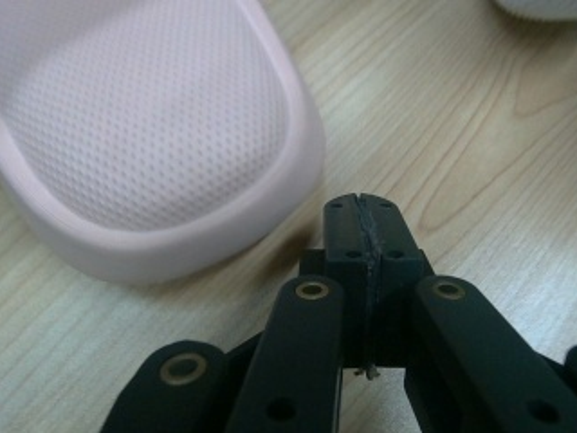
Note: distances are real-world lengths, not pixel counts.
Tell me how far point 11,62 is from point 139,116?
0.039m

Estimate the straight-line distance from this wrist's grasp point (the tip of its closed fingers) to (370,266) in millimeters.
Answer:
32

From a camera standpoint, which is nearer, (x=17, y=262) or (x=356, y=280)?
(x=356, y=280)

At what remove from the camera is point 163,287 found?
11.3 cm

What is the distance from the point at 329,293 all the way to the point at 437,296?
0.065 feet

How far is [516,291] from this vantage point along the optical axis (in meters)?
0.108

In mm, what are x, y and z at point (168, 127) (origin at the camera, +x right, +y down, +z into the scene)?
(-30, -22, 99)

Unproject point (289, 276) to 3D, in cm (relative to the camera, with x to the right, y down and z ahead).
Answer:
(0.0, 1.7, 11.3)

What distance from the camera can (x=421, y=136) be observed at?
129 mm

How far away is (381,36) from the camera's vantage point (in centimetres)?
14.8

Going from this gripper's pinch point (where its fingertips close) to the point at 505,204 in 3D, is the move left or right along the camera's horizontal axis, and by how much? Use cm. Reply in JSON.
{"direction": "right", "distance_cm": 4.9}

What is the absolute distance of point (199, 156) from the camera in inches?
3.85

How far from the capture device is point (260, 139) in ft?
0.334

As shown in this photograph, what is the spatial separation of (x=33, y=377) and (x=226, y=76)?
93 mm

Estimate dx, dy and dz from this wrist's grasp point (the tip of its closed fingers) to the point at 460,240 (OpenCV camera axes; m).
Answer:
(0.032, 0.001, 0.003)

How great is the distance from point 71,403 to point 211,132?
0.252 ft

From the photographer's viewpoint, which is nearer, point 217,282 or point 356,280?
point 356,280

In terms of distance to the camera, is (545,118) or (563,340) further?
(545,118)

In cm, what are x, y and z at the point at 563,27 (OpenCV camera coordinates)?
(11.0, -7.6, 14.7)

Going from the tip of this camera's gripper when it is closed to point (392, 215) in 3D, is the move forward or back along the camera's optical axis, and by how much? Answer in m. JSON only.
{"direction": "back", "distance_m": 0.019}

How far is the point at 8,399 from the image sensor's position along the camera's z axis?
103mm

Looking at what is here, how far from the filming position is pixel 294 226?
0.119m

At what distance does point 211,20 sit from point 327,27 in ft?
0.182

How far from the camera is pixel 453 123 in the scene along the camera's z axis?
131 mm

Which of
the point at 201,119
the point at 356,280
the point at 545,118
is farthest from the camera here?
the point at 545,118

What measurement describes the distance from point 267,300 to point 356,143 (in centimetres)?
5.9

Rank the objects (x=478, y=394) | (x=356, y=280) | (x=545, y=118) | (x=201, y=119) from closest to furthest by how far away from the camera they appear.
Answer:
1. (x=478, y=394)
2. (x=356, y=280)
3. (x=201, y=119)
4. (x=545, y=118)
